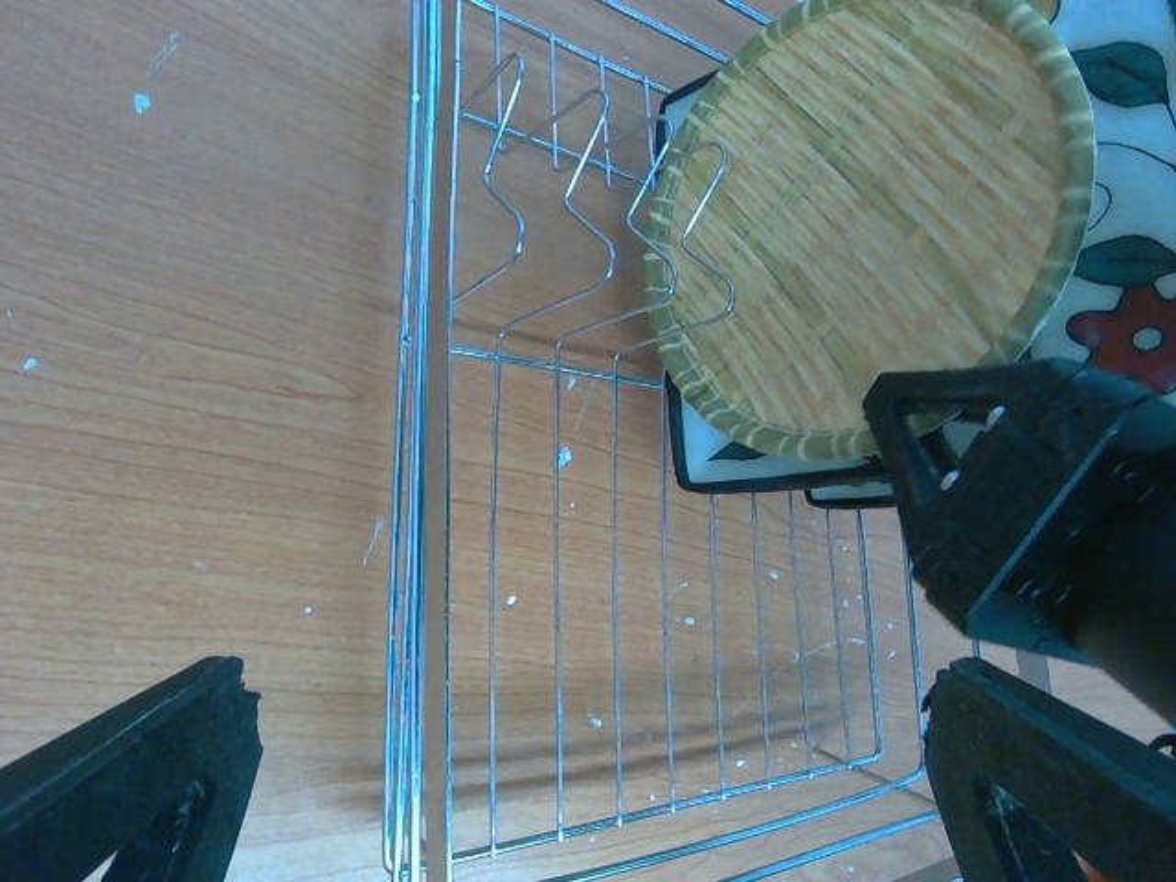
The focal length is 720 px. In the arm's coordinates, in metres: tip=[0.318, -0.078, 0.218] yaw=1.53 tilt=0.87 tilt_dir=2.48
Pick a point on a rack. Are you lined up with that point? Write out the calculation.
Rack: at (658, 671)
Going straight down, the gripper lands at: (275, 648)
Offset right in the image ≈ 0.180 m
Offset up in the image ≈ -0.015 m
Image right, in the arm's axes = (cos(yaw), sin(yaw)) = (cos(1.53), sin(1.53)) = (0.041, 0.999)
Image up, in the arm's axes = (-sin(yaw), cos(yaw)) = (-0.999, 0.041)
Move = offset right · image right + offset up · image up = 0.180 · (0.041, 0.999) + (-0.015) · (-0.999, 0.041) = (0.022, 0.179) m
Target = tip + move = (0.318, -0.078) + (0.022, 0.179) = (0.340, 0.101) m
Distance to move = √(0.022² + 0.179²) = 0.180 m
Lined up (within 0.02 m)? 0.180 ≥ 0.02, so no
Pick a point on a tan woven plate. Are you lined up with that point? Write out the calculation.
Tan woven plate: at (892, 221)
Going straight down, the gripper lands at: (275, 648)
Offset right in the image ≈ 0.182 m
Offset up in the image ≈ 0.160 m
Image right, in the arm's axes = (cos(yaw), sin(yaw)) = (cos(1.53), sin(1.53)) = (0.041, 0.999)
Image up, in the arm's axes = (-sin(yaw), cos(yaw)) = (-0.999, 0.041)
Move = offset right · image right + offset up · image up = 0.182 · (0.041, 0.999) + 0.160 · (-0.999, 0.041) = (-0.152, 0.188) m
Target = tip + move = (0.318, -0.078) + (-0.152, 0.188) = (0.166, 0.110) m
Distance to move = √((-0.152)² + 0.188²) = 0.242 m
Lined up (within 0.02 m)? 0.242 ≥ 0.02, so no
